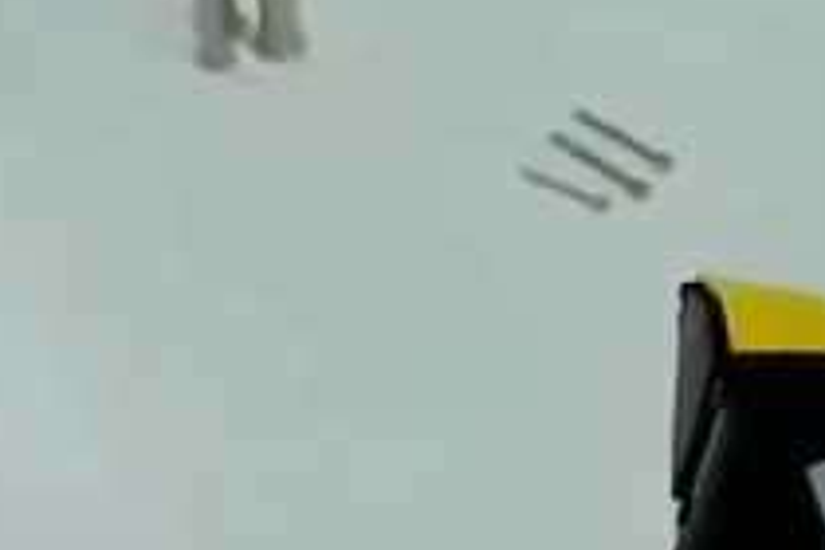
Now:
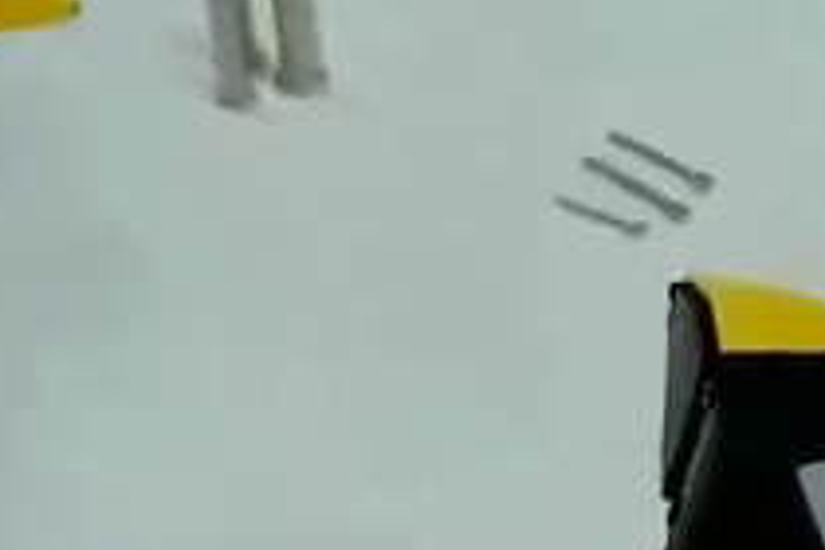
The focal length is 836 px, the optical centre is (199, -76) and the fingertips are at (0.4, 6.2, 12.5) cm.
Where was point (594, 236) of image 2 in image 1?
[559, 209]
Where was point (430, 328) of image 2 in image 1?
[401, 287]
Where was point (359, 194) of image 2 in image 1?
[334, 156]
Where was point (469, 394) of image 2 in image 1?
[438, 353]
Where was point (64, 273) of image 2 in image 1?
[46, 221]
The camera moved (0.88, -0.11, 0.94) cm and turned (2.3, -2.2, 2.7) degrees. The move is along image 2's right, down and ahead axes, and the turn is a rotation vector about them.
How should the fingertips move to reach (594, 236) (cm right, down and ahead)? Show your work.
Same point in image 1: (559, 209)
Lens distortion: too large to triangulate
Depth: about 26.5 cm
Right of the camera: about 14.4 cm
Down from the camera: about 11.4 cm
Offset = (right, down, depth) - fingertips = (14.4, 11.4, 26.5) - (0.4, 6.2, 12.5) = (14.0, 5.2, 14.0) cm
Between the fingers? no
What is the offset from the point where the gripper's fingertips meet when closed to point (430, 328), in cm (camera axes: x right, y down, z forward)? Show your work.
Same point in image 1: (401, 287)
Lens distortion: too large to triangulate
Depth: about 24.5 cm
Right of the camera: about 7.6 cm
Down from the camera: about 13.3 cm
Offset = (right, down, depth) - fingertips = (7.6, 13.3, 24.5) - (0.4, 6.2, 12.5) = (7.2, 7.1, 12.0) cm
Between the fingers? no
